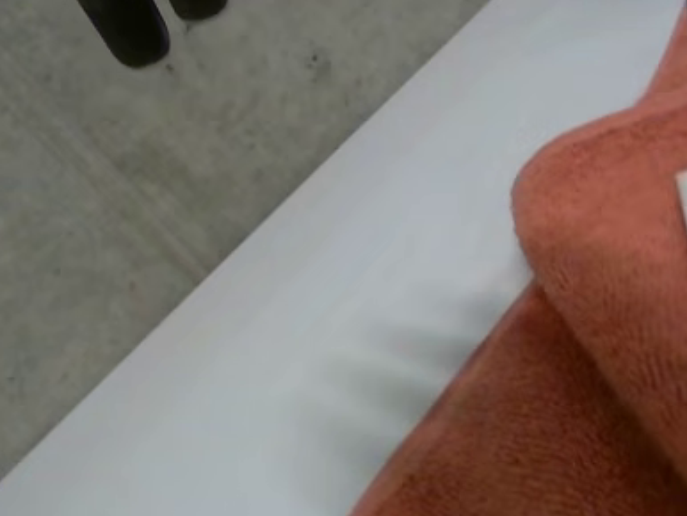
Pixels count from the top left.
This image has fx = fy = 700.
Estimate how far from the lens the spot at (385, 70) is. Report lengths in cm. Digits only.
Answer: 68.7
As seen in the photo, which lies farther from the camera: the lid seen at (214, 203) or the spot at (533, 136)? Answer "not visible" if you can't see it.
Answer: not visible
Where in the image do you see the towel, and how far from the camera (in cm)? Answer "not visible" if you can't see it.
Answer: (668, 475), 14.2 centimetres
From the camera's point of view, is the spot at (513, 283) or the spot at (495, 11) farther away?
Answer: spot at (495, 11)
